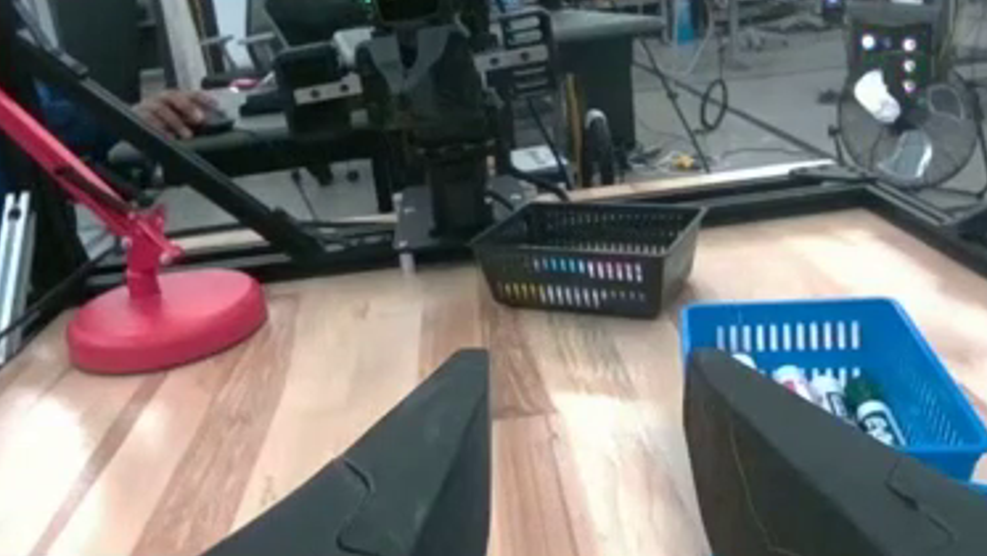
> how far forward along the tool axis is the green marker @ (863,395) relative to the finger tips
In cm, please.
approx. 28.7 centimeters
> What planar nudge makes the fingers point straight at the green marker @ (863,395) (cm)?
right 17.2 centimeters, then down 17.8 centimeters
